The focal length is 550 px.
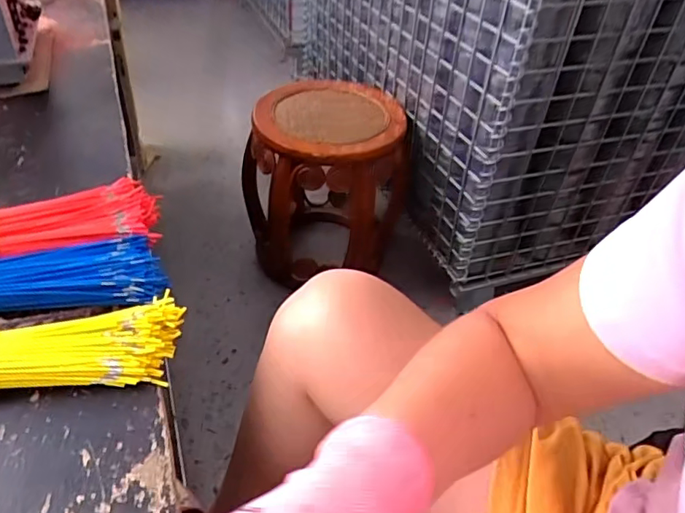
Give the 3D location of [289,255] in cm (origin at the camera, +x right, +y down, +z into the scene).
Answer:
(-12.0, -0.2, 122.7)

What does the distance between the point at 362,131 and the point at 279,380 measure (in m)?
0.747

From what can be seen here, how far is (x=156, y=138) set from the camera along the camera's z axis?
2.528 metres

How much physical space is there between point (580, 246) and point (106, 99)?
994 mm

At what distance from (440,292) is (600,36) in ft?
1.938

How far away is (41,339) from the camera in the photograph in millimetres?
410

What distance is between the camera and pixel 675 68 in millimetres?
961

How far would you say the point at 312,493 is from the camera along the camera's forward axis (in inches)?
7.42

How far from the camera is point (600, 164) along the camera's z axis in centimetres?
104.5

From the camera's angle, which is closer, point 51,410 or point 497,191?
point 51,410

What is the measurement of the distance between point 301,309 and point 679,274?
0.295 m

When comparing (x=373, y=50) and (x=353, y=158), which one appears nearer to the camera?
(x=353, y=158)

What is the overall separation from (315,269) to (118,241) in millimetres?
724

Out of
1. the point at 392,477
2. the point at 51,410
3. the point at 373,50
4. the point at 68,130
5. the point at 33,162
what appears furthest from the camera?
the point at 373,50

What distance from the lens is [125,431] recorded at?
390 millimetres

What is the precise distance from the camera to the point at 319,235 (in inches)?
57.65

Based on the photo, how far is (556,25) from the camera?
32.40 inches

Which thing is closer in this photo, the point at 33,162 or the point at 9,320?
the point at 9,320

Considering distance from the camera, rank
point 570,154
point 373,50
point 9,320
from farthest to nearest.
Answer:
1. point 373,50
2. point 570,154
3. point 9,320

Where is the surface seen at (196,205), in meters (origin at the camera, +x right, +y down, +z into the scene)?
(-0.367, -0.127, 1.363)

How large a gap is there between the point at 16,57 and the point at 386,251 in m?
0.834

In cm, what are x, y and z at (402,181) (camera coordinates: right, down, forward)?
(12.9, -16.3, 120.6)

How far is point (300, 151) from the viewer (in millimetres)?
1028
